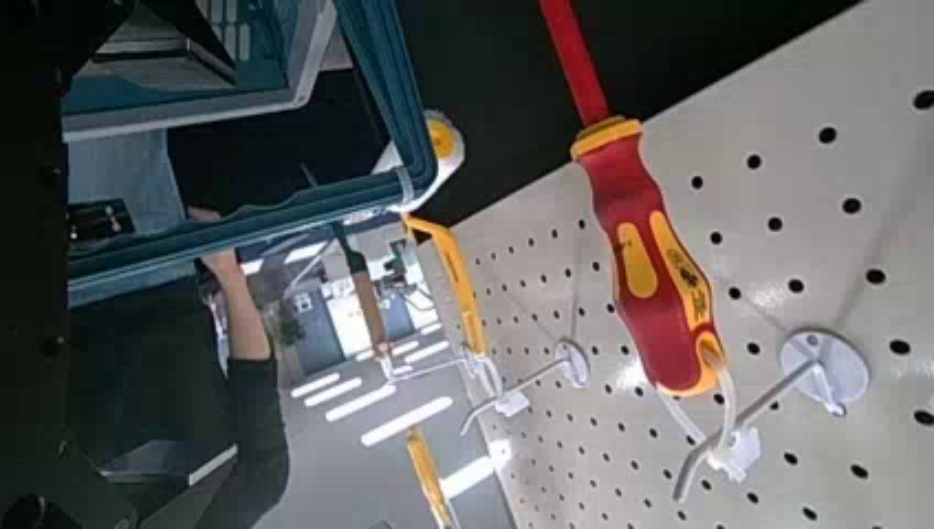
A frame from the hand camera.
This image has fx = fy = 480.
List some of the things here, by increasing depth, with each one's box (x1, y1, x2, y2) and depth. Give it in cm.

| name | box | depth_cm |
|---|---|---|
| red and yellow screwdriver | [540, 0, 725, 397] | 15.8 |
| metal pegboard hook | [672, 331, 868, 503] | 20.5 |
| yellow handled tool | [403, 214, 487, 357] | 32.2 |
| teal plastic crate | [62, 0, 337, 141] | 32.6 |
| metal pegboard hook | [460, 337, 590, 434] | 36.0 |

